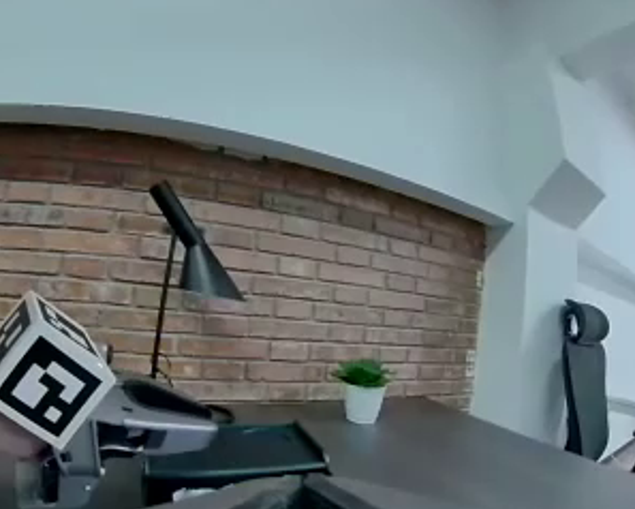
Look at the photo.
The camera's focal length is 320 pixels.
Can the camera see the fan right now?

no

